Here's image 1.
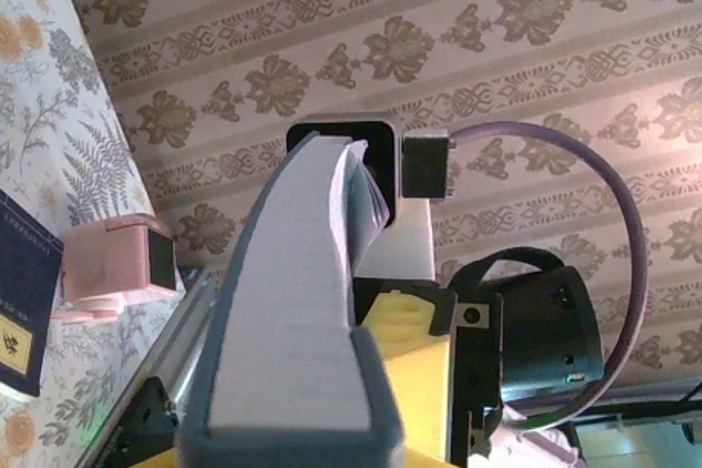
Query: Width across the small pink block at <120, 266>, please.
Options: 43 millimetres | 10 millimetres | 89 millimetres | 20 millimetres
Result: 89 millimetres
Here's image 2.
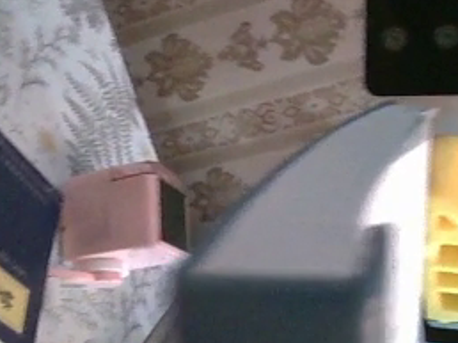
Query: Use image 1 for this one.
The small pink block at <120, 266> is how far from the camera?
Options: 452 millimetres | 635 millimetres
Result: 452 millimetres
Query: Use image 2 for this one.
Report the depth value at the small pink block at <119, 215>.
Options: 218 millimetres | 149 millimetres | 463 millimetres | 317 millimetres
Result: 463 millimetres
